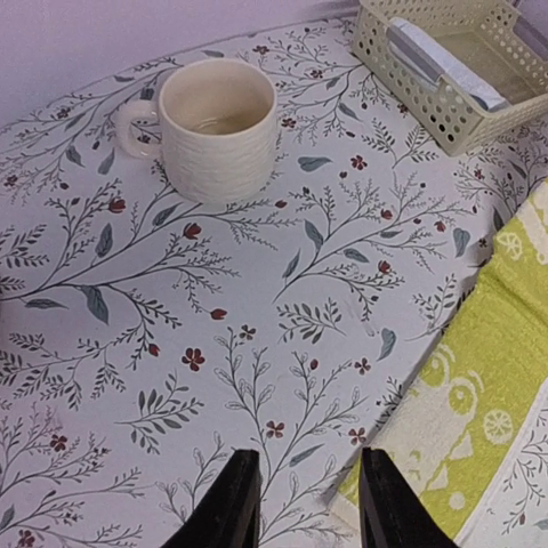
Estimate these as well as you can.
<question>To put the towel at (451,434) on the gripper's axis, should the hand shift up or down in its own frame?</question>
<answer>Down.</answer>
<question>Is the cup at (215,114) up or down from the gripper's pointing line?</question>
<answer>Up.</answer>
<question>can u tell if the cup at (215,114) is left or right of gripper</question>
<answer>Left.</answer>
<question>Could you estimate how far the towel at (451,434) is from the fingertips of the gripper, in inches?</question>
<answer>Approximately 9 inches.</answer>
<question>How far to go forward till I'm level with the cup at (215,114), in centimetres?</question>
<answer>Approximately 29 centimetres.</answer>
